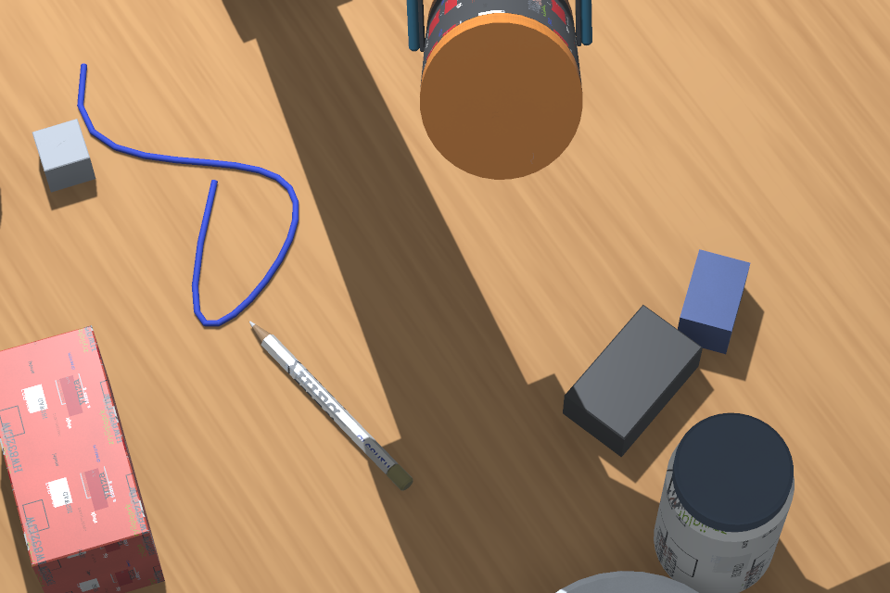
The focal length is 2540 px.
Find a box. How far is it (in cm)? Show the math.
Location: (73, 469)
Edges: (11, 485), (129, 453)
Apparent size = sqrt((129 - 11)^2 + (485 - 453)^2) = 122 px
Physical size ≈ 6.2 cm
Depth = focal length * physical size / apparent size = 2540 * 6.2 / 122 = 129.1 cm
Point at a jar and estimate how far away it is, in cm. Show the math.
Location: (724, 503)
Edges: (663, 490), (785, 517)
Apparent size = sqrt((785 - 663)^2 + (517 - 490)^2) = 125 px
Physical size ≈ 6.2 cm
Depth = focal length * physical size / apparent size = 2540 * 6.2 / 125 = 126.0 cm
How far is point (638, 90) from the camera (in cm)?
147.3
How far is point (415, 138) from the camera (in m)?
1.460
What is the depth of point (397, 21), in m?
1.493
